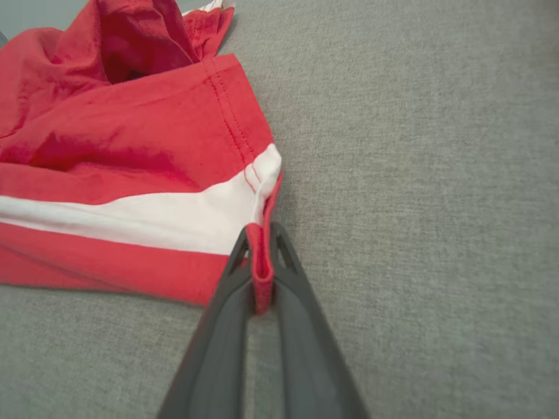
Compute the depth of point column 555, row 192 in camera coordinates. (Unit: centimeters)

Estimated at 9.6 centimeters.

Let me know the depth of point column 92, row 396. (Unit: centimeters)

Roughly 10.2 centimeters.

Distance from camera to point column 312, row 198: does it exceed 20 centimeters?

No.

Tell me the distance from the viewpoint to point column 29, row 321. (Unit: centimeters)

12.3 centimeters, roughly.

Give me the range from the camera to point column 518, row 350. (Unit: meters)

That's 0.080 meters.

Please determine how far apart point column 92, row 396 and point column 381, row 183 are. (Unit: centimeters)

Around 13.8 centimeters.

